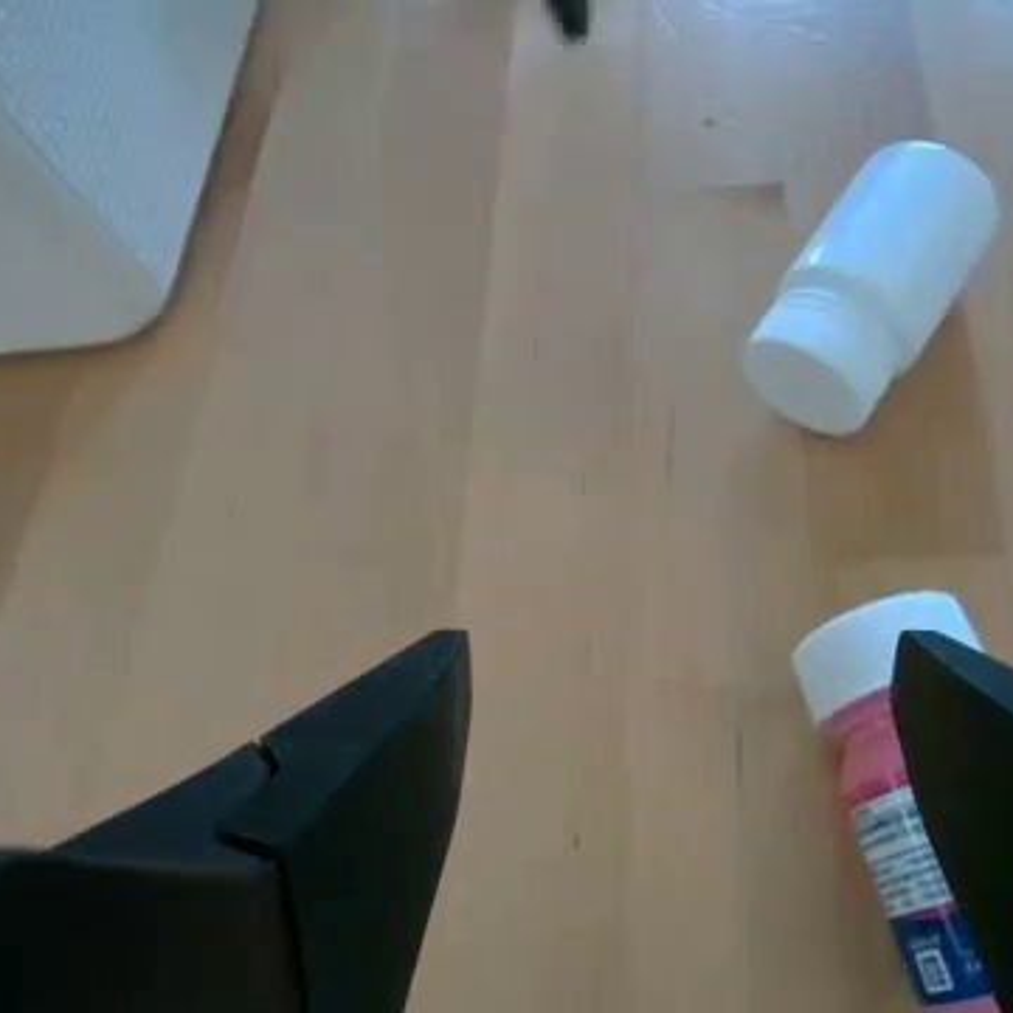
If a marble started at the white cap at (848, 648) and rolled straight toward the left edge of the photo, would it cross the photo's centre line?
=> yes
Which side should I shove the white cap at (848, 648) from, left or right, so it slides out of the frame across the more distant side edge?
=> right
